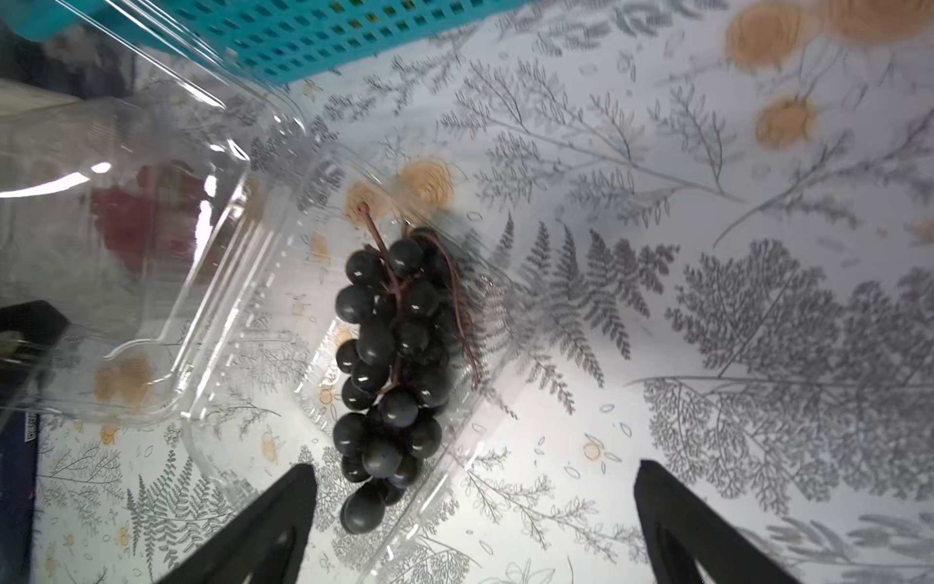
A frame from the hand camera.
- how much further does the gripper need to advance to be level with the teal basket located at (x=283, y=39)
Report lengths in centimetres.
- about 16.8 centimetres
- Should the end effector go left or right so it's aligned with the teal basket?
- left
- Up or down from the gripper's aim in the wrist cam: how far to the teal basket, in centimetres?
- 12.7 centimetres up
